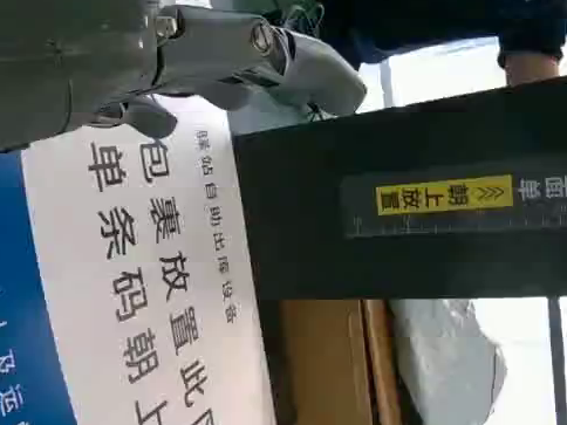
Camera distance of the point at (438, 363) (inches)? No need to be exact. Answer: 22
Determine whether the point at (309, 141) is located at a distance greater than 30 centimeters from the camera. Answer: yes
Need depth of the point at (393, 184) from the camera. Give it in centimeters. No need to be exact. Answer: 40
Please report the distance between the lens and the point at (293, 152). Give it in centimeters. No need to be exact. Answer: 43
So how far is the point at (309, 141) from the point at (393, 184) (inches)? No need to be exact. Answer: 3
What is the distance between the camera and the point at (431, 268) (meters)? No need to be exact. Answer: 0.39
